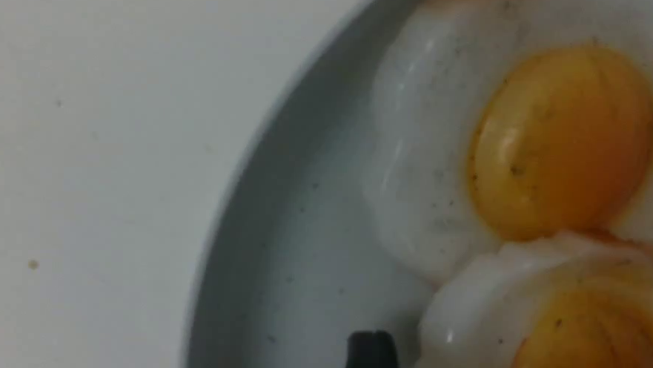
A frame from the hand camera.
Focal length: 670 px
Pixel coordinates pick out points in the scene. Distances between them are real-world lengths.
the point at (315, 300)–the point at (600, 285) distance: 0.053 meters
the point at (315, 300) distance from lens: 0.130 meters
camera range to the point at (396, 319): 0.130 meters
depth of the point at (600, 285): 0.128 meters
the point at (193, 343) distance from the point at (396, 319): 0.040 meters
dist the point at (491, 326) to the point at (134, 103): 0.076 meters
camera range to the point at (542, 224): 0.131 meters
